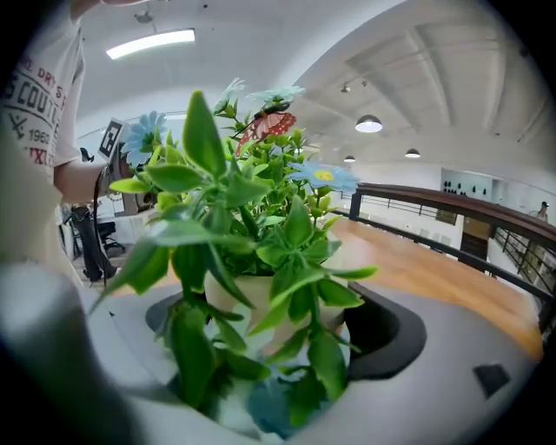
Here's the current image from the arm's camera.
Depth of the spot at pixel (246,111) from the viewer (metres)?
Roughly 2.153 metres.
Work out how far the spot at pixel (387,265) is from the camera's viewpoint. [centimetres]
Roughly 29.8 centimetres.
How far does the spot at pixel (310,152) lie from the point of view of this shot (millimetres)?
Roughly 5000 millimetres.
